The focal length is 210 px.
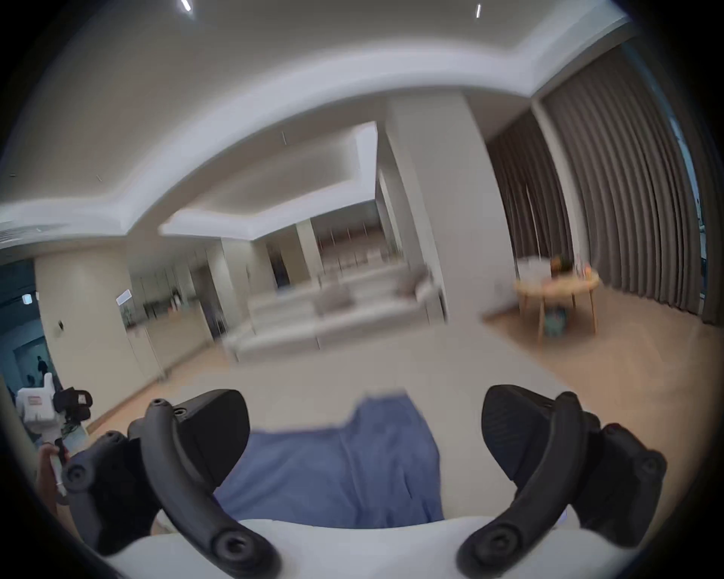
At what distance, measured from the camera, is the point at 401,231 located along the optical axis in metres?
3.715

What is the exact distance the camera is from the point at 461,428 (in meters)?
0.519

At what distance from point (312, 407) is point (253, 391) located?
2.072ft

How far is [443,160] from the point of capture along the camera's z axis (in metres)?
1.732

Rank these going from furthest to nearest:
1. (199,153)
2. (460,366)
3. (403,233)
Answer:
(403,233) → (199,153) → (460,366)

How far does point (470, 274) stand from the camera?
1.823 metres

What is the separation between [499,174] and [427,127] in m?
2.115

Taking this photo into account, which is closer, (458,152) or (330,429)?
(330,429)

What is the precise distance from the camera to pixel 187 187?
1718 mm

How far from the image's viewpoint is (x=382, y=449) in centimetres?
53.2

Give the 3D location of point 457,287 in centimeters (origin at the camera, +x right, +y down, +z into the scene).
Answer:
(87.1, -2.0, 184.1)

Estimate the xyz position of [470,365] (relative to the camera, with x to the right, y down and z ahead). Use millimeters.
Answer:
(504, 350, 882)

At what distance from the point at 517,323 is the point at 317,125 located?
279.6 cm

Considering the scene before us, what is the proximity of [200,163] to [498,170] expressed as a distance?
433.8cm

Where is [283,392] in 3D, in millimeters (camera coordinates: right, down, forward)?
(-464, 613, 1132)

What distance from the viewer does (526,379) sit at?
1.959 ft

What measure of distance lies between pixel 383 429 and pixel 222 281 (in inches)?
214.56

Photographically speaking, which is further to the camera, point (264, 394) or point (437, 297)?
point (437, 297)

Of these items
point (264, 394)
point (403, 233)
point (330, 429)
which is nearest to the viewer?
point (330, 429)

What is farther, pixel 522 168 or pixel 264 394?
pixel 522 168

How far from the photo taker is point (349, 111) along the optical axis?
1.597 metres

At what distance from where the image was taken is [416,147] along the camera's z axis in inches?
68.22

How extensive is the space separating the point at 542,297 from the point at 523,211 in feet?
7.111
